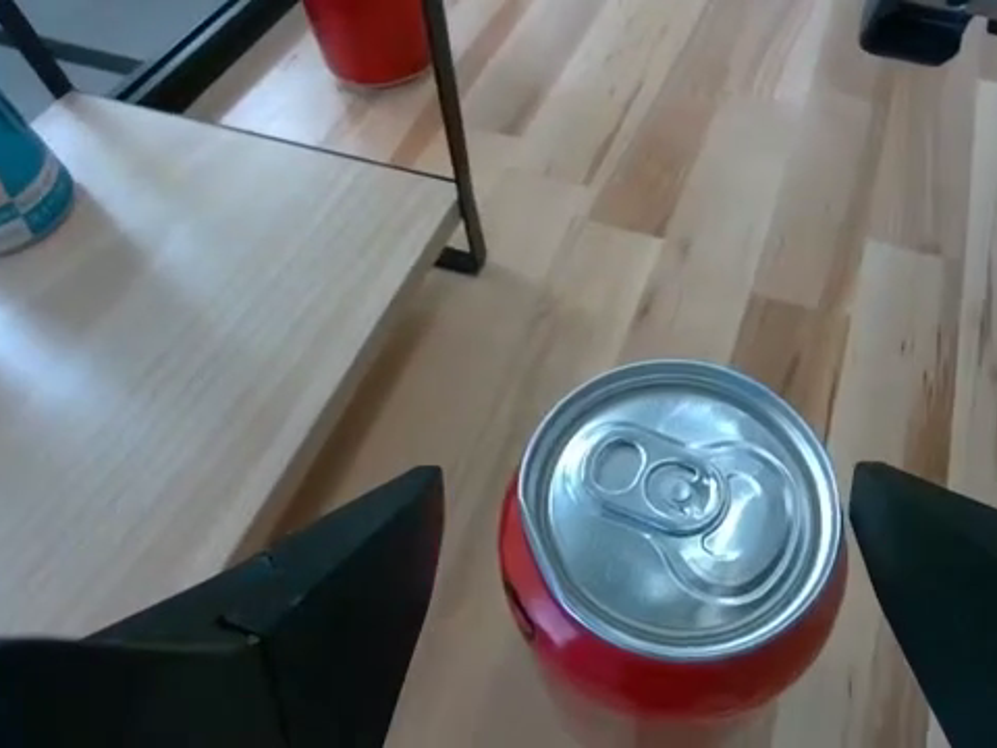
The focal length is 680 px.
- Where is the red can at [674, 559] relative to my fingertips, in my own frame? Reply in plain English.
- From the current fingertip position, the red can at [674, 559] is reached by moving 0.4 centimetres to the right, 1.4 centimetres down and 0.3 centimetres forward.
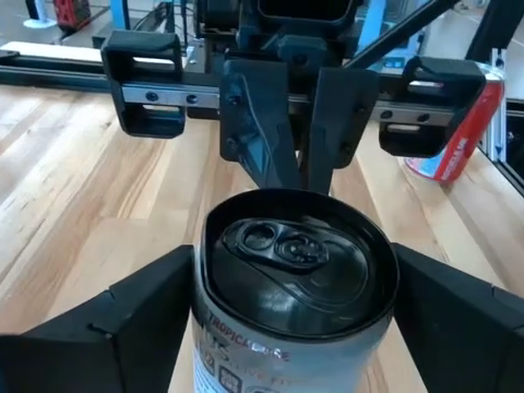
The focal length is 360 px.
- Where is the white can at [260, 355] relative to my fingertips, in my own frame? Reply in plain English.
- From the current fingertip position, the white can at [260, 355] is reached by moving 1.0 centimetres to the left, 0.7 centimetres down and 3.2 centimetres back.
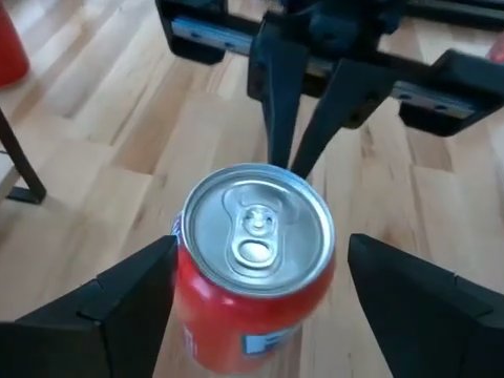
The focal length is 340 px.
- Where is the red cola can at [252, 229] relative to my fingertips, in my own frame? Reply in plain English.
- From the current fingertip position, the red cola can at [252, 229] is reached by moving 0.4 centimetres to the left, 0.5 centimetres up and 0.6 centimetres forward.
